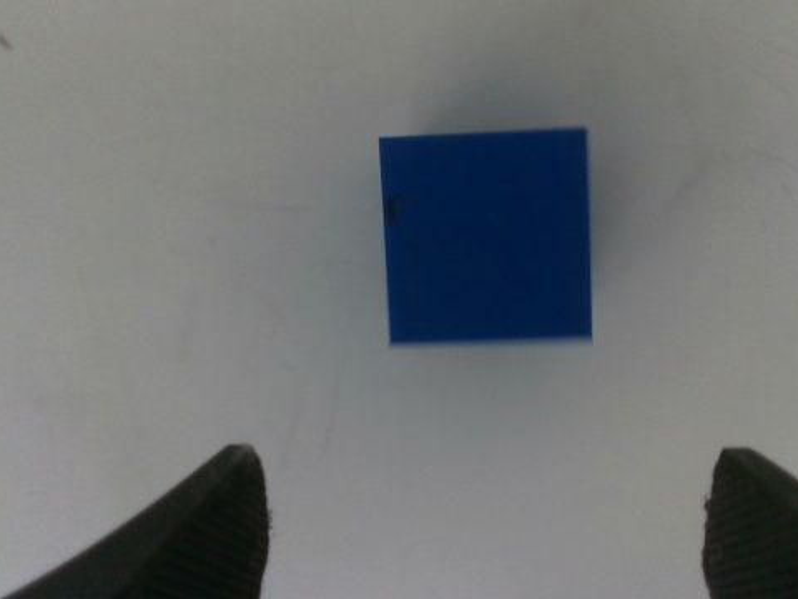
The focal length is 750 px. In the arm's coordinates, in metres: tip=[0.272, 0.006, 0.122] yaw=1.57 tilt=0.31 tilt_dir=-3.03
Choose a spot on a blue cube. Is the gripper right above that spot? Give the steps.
Blue cube: pixel (484, 190)
Going straight down, the gripper lands at: (477, 388)
Gap right in the image ~ 0.001 m
Gap up in the image ~ 0.056 m
Image right, in the arm's axes = (cos(yaw), sin(yaw)) = (cos(1.57), sin(1.57)) = (0.001, 1.000)
Image up, in the arm's axes = (-sin(yaw), cos(yaw)) = (-1.000, 0.001)
Move = gap right * image right + gap up * image up = 0.001 * (0.001, 1.000) + 0.056 * (-1.000, 0.001) = (-0.056, 0.001) m
Goal = tip + move = (0.272, 0.006) + (-0.056, 0.001) = (0.216, 0.007) m
Length of the move = sqrt((-0.056)**2 + 0.001**2) = 0.056 m
Lined up (within 0.02 m)? 0.056 >= 0.02, so no
